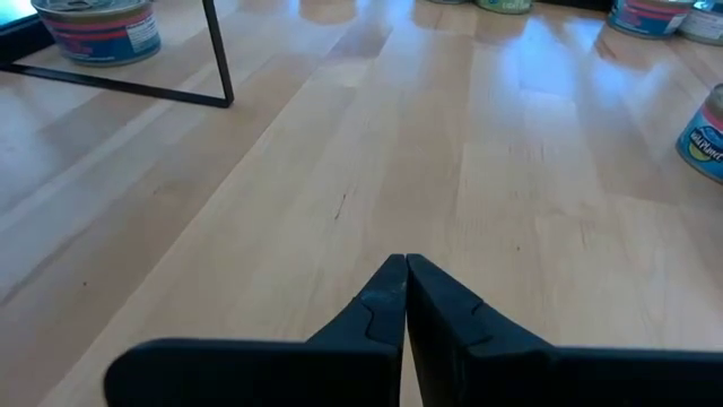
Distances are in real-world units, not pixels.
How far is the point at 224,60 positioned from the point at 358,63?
135 mm

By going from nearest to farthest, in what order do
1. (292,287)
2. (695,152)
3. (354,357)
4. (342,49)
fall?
(354,357) → (292,287) → (695,152) → (342,49)

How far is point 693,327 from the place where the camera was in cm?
17.5

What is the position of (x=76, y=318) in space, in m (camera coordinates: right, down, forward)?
(-0.124, 0.047, 0.155)

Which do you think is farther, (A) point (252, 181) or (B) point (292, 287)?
(A) point (252, 181)

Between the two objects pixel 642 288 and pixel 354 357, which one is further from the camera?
pixel 642 288

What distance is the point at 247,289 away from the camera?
0.17 m

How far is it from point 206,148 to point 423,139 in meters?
0.15

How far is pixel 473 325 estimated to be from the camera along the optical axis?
0.208 feet

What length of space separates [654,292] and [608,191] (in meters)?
0.08

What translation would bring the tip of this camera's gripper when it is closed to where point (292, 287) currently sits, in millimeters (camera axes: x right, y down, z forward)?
(-45, 19, 65)

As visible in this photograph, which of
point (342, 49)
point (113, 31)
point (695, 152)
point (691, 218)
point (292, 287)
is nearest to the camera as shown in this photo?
point (292, 287)

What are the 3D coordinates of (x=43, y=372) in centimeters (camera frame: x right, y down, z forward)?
(-12.4, 6.4, 14.0)

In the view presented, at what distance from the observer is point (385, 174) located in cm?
23.9

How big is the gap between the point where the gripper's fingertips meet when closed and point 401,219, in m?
0.10

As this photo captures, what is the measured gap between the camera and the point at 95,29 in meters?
0.29

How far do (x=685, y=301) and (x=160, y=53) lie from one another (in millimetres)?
432

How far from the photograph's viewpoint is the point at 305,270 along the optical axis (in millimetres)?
182

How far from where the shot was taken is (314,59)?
352 millimetres

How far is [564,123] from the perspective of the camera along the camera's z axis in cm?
30.0

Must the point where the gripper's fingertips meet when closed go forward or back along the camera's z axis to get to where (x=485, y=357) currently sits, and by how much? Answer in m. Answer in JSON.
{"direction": "back", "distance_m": 0.059}

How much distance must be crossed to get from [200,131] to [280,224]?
109mm

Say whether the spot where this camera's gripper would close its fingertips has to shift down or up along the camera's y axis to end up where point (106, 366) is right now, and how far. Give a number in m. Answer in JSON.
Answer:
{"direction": "down", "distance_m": 0.044}

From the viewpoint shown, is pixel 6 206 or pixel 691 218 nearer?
pixel 6 206

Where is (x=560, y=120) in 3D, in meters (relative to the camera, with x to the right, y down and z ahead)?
(0.163, -0.073, 0.303)

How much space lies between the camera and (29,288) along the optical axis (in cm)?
16.3

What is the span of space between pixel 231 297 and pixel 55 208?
119mm
